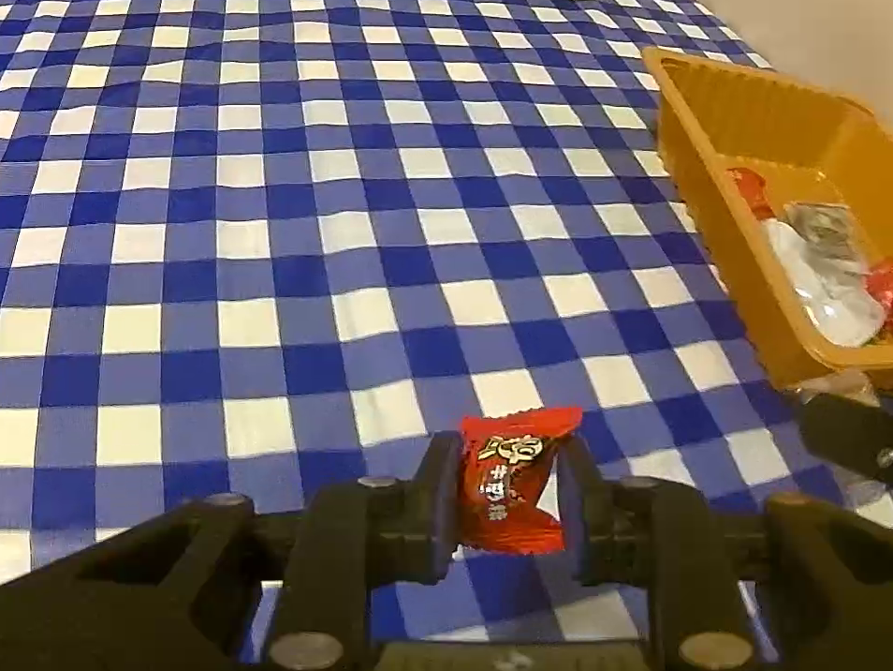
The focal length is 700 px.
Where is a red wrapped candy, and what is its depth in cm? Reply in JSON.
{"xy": [514, 481], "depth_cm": 13.8}
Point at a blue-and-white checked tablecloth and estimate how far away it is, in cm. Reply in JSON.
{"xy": [203, 214], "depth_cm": 34.3}
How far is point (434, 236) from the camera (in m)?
0.371
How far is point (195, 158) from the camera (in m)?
0.371
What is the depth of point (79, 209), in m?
0.320
